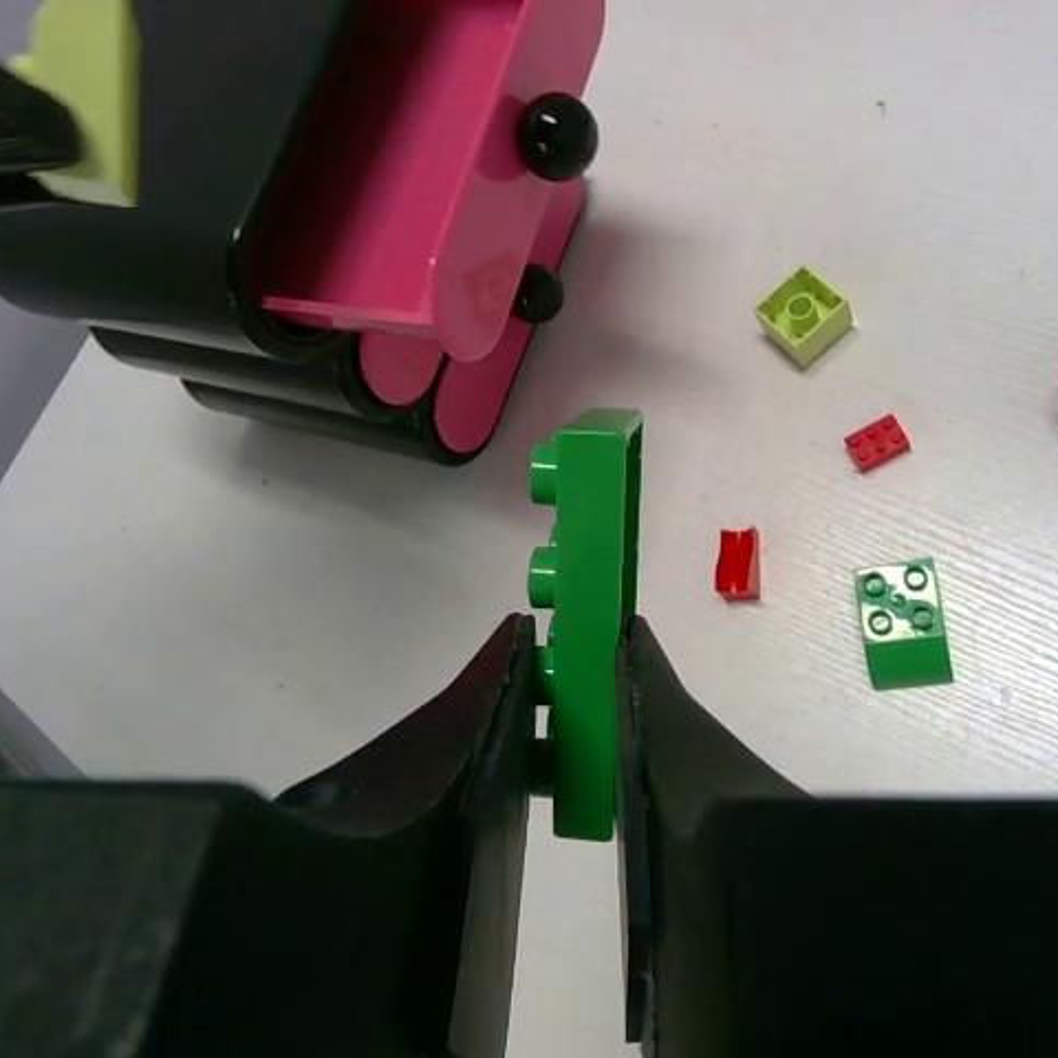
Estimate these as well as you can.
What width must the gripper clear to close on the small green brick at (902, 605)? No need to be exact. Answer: It's about 3 centimeters across.
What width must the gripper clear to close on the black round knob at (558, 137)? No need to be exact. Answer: It's about 3 centimeters across.
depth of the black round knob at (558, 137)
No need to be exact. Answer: It's about 31 centimeters away.
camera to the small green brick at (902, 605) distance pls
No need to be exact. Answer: Somewhere near 34 centimeters.
